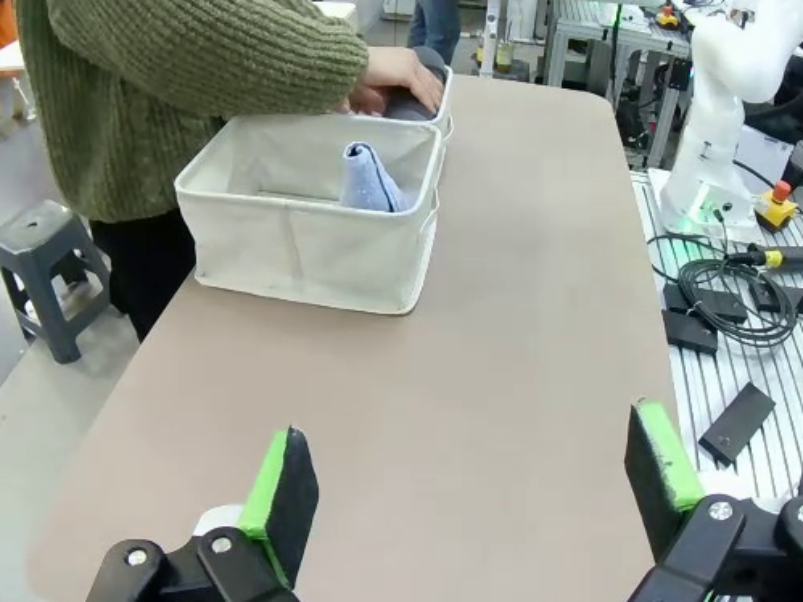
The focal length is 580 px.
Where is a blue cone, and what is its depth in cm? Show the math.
Position in the image: (366, 179)
Opposite edges: (372, 209), (376, 155)
Size in the image = √((376 - 372)² + (209 - 155)²) = 54 px
True size ≈ 5.7 cm
Depth = focal length × true size / size in the image = 580 × 5.7 / 54 = 61.2 cm
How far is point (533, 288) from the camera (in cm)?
71.4
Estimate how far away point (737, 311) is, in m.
0.884
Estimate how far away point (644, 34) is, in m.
2.320
